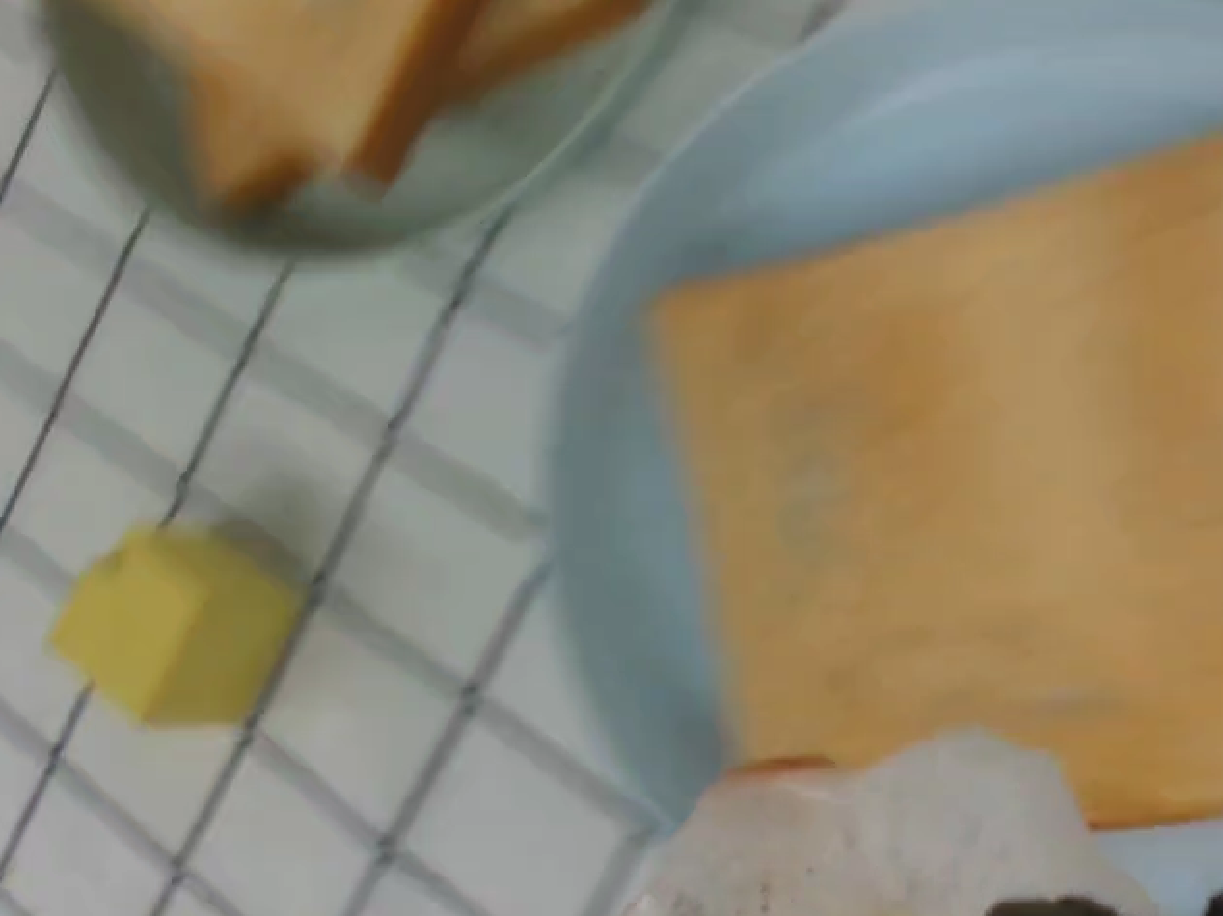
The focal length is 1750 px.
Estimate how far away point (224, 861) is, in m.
0.419
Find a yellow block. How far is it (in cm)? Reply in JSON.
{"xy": [174, 619], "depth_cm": 38.4}
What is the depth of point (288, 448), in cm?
41.9
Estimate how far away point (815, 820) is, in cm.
15.1
